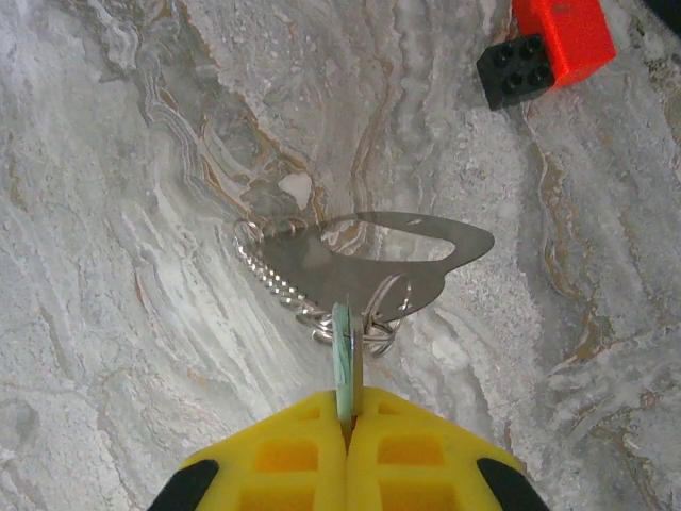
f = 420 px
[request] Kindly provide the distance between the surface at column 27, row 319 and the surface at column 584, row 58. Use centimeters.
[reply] 35.0
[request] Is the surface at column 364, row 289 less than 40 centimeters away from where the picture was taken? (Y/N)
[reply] Y
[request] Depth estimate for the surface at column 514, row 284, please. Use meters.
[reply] 0.249
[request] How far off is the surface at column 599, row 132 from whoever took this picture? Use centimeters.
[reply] 25.1
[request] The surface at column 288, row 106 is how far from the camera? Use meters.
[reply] 0.249
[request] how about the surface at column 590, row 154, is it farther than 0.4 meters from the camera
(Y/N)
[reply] N
